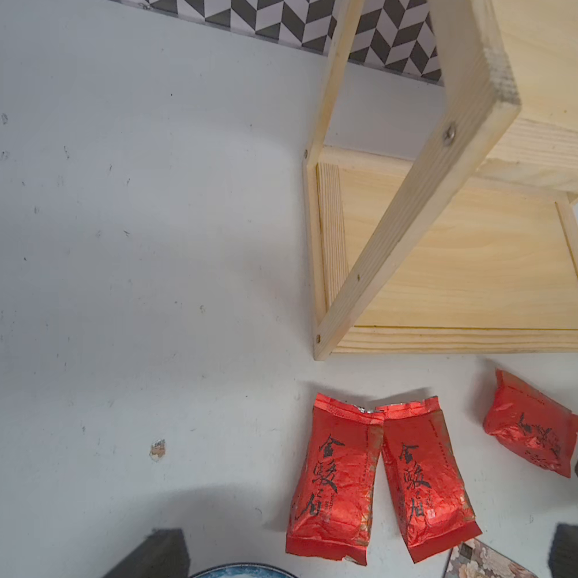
For my lab report, what is the width of the red pkt at (x=330, y=505) in centimetres? Roughly is fine. Just the number.
5
Report the depth value at the red pkt at (x=330, y=505). I need it in centimetres. Roughly is fine. Just the number.
26
